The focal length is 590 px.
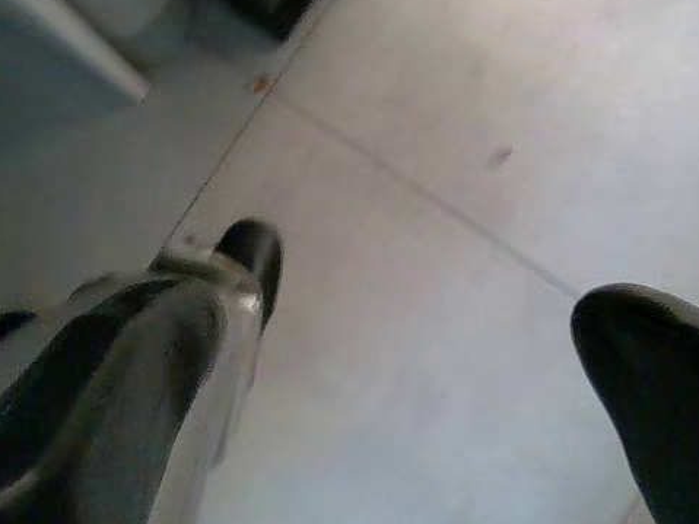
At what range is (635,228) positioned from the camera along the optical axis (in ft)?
1.998

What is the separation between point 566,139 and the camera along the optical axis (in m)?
0.606

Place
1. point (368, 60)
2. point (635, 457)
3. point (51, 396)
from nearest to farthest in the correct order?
point (51, 396), point (635, 457), point (368, 60)

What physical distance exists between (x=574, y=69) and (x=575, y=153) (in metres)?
0.088

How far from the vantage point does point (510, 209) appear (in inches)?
23.93

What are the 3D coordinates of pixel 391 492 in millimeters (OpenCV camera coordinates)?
(43, 236, 613)

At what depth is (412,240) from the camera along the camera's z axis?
0.607 meters

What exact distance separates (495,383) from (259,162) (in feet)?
1.089

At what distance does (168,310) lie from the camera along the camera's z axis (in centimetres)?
8.6

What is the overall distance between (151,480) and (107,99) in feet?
1.943

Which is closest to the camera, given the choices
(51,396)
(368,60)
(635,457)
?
(51,396)

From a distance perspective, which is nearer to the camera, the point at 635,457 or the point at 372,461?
the point at 635,457

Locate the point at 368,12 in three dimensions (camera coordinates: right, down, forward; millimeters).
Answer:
(20, -257, 597)

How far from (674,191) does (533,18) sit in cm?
23.2

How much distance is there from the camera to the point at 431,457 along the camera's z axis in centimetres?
61.2

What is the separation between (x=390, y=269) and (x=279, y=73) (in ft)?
0.757

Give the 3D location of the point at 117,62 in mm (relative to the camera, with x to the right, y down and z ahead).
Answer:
(-208, -179, 520)

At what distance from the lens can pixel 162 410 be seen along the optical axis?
0.085 meters

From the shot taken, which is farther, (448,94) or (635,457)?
(448,94)

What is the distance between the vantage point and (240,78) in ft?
1.961

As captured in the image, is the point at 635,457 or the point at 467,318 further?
the point at 467,318

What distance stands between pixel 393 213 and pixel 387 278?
0.217 feet

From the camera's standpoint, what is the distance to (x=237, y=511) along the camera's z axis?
61.1cm
